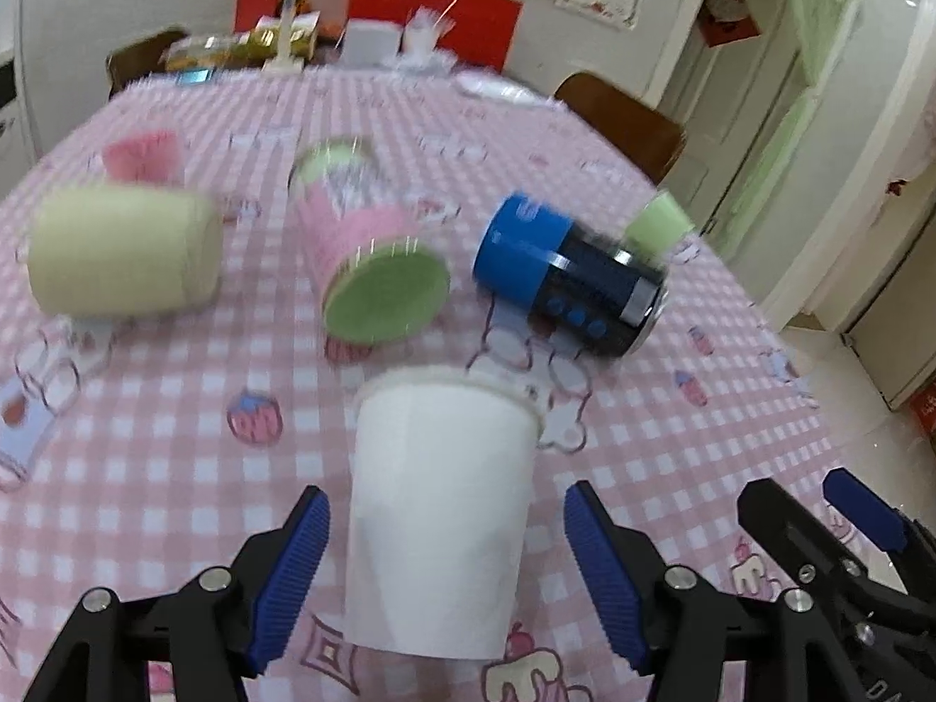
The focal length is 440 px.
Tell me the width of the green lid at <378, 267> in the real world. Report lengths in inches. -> The green lid at <378, 267>: about 2.5 in.
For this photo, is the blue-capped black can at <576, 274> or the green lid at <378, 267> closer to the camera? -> The green lid is closest.
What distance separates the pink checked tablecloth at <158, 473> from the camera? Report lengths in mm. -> The pink checked tablecloth at <158, 473> sits about 162 mm away.
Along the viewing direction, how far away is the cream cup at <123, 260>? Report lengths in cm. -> I'd say 16.7 cm.
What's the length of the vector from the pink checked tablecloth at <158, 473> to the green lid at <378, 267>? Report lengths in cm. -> It comes to 13.8 cm.
